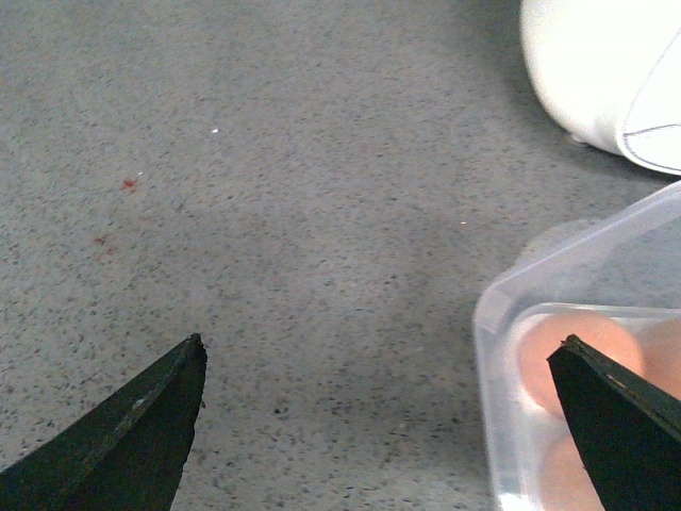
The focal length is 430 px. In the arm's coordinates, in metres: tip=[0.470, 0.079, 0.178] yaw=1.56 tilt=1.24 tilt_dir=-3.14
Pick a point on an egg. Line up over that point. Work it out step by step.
Egg: at (599, 330)
Where the gripper would land: (365, 473)
Offset right in the picture ≈ 0.084 m
Offset up in the picture ≈ 0.031 m
Picture right, in the arm's axes = (cos(yaw), sin(yaw)) = (cos(1.56), sin(1.56)) = (0.011, 1.000)
Picture up, in the arm's axes = (-sin(yaw), cos(yaw)) = (-1.000, 0.011)
Move = offset right * picture right + offset up * picture up = 0.084 * (0.011, 1.000) + 0.031 * (-1.000, 0.011) = (-0.030, 0.084) m
Goal = tip + move = (0.470, 0.079) + (-0.030, 0.084) = (0.440, 0.163) m
Length of the move = sqrt((-0.030)^2 + 0.084^2) = 0.089 m
Lined up before the move (within 0.02 m)? 0.089 >= 0.02, so no
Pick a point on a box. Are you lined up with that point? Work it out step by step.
Box: at (618, 270)
Where the gripper would land: (365, 473)
Offset right in the picture ≈ 0.148 m
Offset up in the picture ≈ 0.105 m
Picture right, in the arm's axes = (cos(yaw), sin(yaw)) = (cos(1.56), sin(1.56)) = (0.011, 1.000)
Picture up, in the arm's axes = (-sin(yaw), cos(yaw)) = (-1.000, 0.011)
Move = offset right * picture right + offset up * picture up = 0.148 * (0.011, 1.000) + 0.105 * (-1.000, 0.011) = (-0.103, 0.149) m
Goal = tip + move = (0.470, 0.079) + (-0.103, 0.149) = (0.367, 0.228) m
Length of the move = sqrt((-0.103)^2 + 0.149^2) = 0.181 m
Lined up (within 0.02 m)? 0.181 >= 0.02, so no
